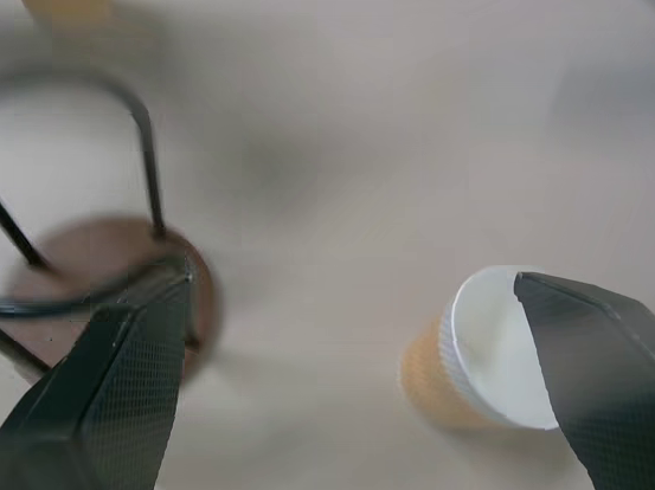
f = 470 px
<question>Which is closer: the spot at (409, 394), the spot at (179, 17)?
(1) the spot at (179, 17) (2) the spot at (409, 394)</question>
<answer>(2) the spot at (409, 394)</answer>
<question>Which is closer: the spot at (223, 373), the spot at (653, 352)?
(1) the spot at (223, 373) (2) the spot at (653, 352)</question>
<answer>(2) the spot at (653, 352)</answer>
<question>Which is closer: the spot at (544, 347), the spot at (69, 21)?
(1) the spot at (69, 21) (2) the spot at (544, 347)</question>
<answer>(2) the spot at (544, 347)</answer>
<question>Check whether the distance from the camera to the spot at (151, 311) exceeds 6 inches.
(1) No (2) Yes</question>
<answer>(1) No</answer>
